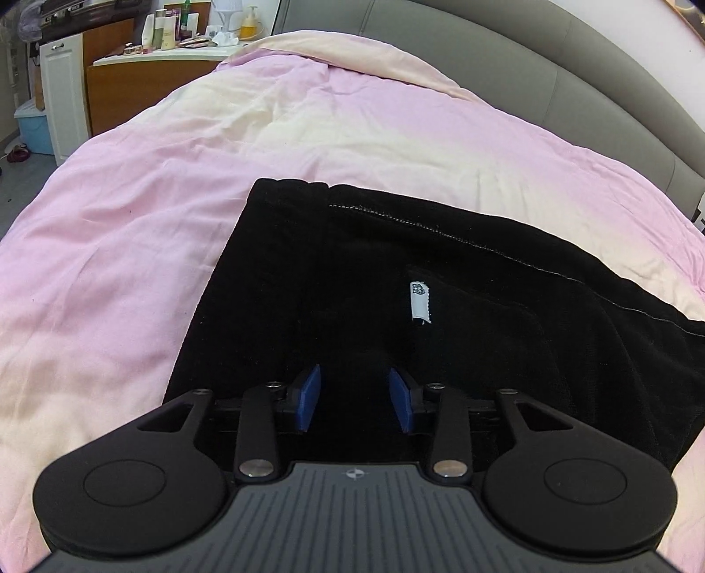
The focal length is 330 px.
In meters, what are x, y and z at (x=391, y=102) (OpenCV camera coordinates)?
(0.065, -0.360, 0.541)

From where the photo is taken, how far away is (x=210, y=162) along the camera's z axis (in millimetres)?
274

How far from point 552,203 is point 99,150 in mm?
621

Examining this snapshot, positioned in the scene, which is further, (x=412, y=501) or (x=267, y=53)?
(x=267, y=53)

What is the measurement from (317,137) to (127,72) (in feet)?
3.650

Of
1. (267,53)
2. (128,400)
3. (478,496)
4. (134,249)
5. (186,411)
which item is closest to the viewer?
(478,496)

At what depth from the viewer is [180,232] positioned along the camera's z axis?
0.732ft

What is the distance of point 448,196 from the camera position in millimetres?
349

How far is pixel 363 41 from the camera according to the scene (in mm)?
619

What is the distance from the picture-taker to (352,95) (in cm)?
52.0

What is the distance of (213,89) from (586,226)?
2.045ft

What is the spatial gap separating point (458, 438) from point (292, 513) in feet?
0.136

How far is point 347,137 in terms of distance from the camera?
38.7 cm

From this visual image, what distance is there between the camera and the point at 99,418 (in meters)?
0.132

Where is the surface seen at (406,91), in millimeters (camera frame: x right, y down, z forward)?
(109, -436, 608)

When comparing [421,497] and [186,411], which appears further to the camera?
[186,411]

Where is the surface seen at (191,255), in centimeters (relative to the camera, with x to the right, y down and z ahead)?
(-11.9, -2.7, 21.6)

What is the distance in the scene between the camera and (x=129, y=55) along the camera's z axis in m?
0.758

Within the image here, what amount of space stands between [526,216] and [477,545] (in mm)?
426

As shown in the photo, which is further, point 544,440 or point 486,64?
point 486,64

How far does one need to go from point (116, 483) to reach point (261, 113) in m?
0.443

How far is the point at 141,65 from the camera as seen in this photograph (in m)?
0.777

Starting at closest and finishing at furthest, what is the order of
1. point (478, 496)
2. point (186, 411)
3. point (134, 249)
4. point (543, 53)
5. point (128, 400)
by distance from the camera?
1. point (478, 496)
2. point (186, 411)
3. point (128, 400)
4. point (134, 249)
5. point (543, 53)
